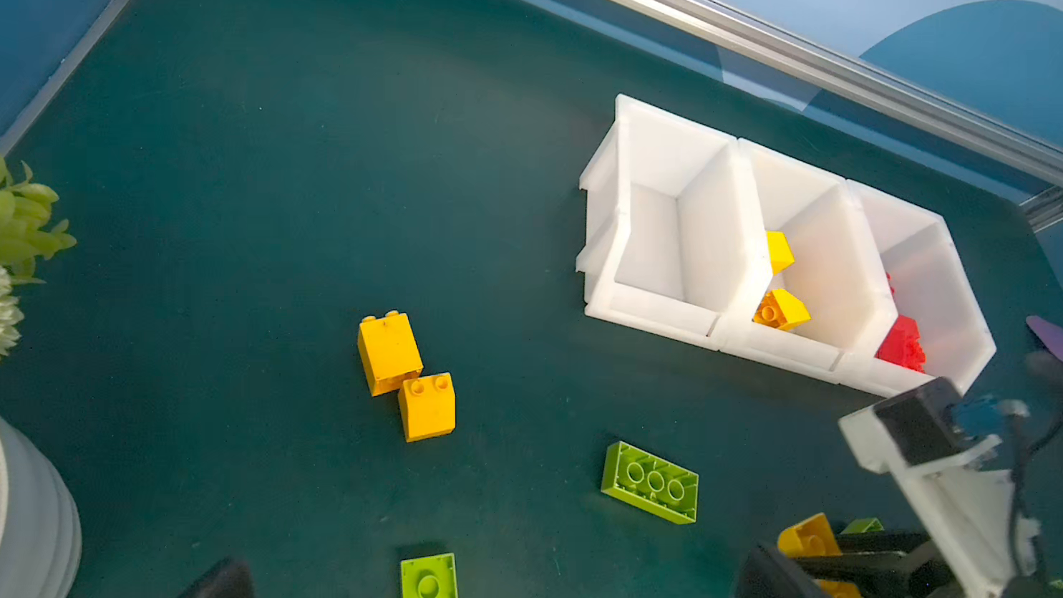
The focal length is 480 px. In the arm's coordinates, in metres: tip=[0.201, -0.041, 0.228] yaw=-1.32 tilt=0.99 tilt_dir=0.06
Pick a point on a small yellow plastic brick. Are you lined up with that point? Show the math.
Small yellow plastic brick: at (391, 358)
Spot straight below the gripper: (376, 580)
Gap right in the picture ~ -0.006 m (measured parallel to the ground, though from here the point appears right of the landing spot)
Gap up in the picture ~ 0.115 m
Picture right, in the arm's axes = (cos(yaw), sin(yaw)) = (cos(-1.32), sin(-1.32)) = (0.248, -0.969)
Picture up, in the arm's axes = (-sin(yaw), cos(yaw)) = (0.969, 0.248)
Move = gap right * picture right + gap up * picture up = -0.006 * (0.248, -0.969) + 0.115 * (0.969, 0.248) = (0.110, 0.034) m
Goal = tip + move = (0.201, -0.041) + (0.110, 0.034) = (0.311, -0.007) m
Distance to move = sqrt(0.110**2 + 0.034**2) = 0.115 m
Lined up (within 0.02 m)? 0.115 >= 0.02, so no
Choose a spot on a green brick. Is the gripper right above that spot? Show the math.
Green brick: at (644, 478)
Spot straight below the gripper: (376, 580)
Gap right in the picture ~ 0.175 m
Gap up in the picture ~ 0.057 m
Picture right, in the arm's axes = (cos(yaw), sin(yaw)) = (cos(-1.32), sin(-1.32)) = (0.248, -0.969)
Picture up, in the arm's axes = (-sin(yaw), cos(yaw)) = (0.969, 0.248)
Move = gap right * picture right + gap up * picture up = 0.175 * (0.248, -0.969) + 0.057 * (0.969, 0.248) = (0.099, -0.155) m
Goal = tip + move = (0.201, -0.041) + (0.099, -0.155) = (0.300, -0.196) m
Distance to move = sqrt(0.099**2 + (-0.155)**2) = 0.184 m
Lined up (within 0.02 m)? 0.184 >= 0.02, so no
